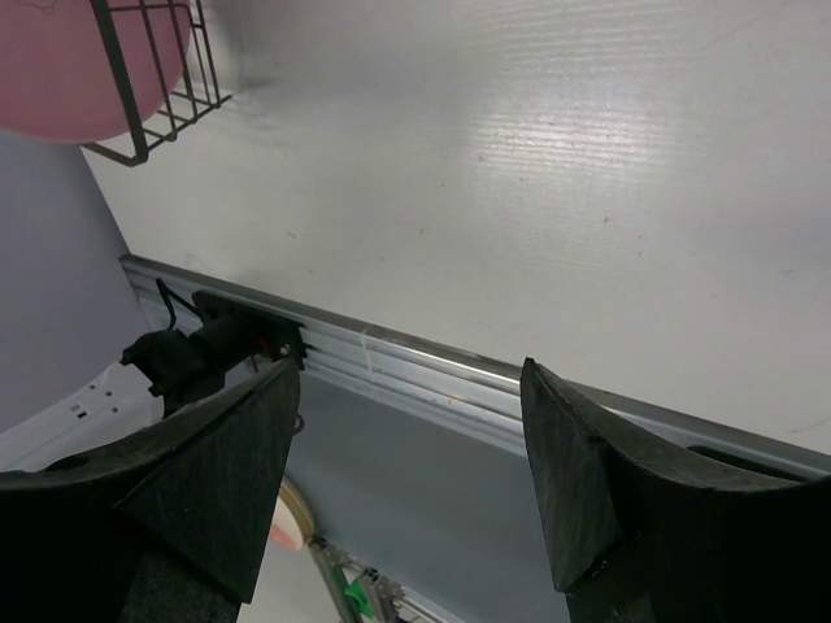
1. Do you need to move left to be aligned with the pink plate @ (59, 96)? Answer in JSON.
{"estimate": true}
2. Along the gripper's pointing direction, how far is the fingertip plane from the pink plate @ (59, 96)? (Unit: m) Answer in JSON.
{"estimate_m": 0.258}
